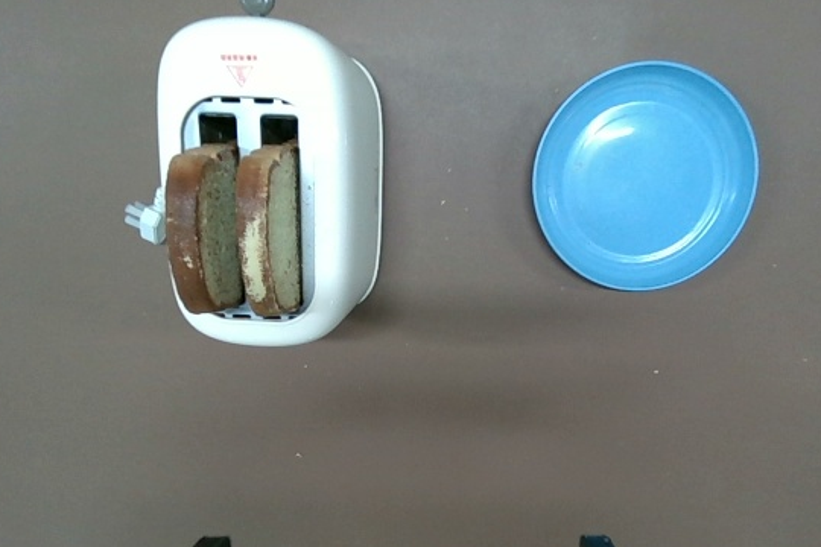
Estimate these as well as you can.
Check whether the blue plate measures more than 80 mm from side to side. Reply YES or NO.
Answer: YES
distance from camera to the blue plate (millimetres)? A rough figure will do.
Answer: The estimated depth of the blue plate from the camera is 528 mm.
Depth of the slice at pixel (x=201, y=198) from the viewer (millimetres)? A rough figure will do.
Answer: The distance from the camera to the slice at pixel (x=201, y=198) comes out to 340 mm.
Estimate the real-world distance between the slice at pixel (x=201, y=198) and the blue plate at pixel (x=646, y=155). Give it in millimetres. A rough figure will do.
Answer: The distance separating the slice at pixel (x=201, y=198) and the blue plate at pixel (x=646, y=155) is roughly 382 mm.
